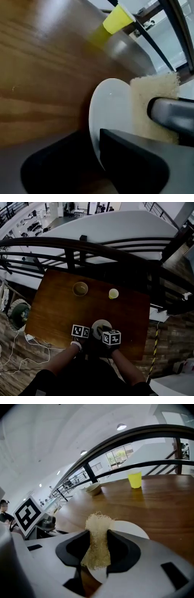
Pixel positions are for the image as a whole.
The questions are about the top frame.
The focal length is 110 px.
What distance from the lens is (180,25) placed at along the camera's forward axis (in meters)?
0.446

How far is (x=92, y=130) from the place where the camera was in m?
0.129

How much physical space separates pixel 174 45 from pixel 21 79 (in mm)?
4113

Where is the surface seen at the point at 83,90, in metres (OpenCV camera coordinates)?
(-0.017, -0.009, 0.140)

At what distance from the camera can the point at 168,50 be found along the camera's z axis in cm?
299.4

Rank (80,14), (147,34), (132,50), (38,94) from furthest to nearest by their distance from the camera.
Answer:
(147,34) > (132,50) > (80,14) > (38,94)

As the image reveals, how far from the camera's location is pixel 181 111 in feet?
0.260

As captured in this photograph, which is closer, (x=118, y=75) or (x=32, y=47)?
(x=32, y=47)

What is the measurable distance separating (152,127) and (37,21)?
0.199m

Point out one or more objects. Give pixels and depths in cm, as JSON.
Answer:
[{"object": "plate", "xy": [110, 109], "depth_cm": 15.7}, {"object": "sponge", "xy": [142, 110], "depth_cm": 11.8}]

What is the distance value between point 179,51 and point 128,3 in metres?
2.393

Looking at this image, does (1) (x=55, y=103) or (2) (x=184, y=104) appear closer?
(2) (x=184, y=104)

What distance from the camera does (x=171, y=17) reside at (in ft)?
1.379

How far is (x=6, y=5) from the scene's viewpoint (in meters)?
0.089

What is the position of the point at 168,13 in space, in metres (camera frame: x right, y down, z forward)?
(0.378, -0.409, 0.402)

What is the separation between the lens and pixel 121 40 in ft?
1.071

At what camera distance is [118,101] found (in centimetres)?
17.0
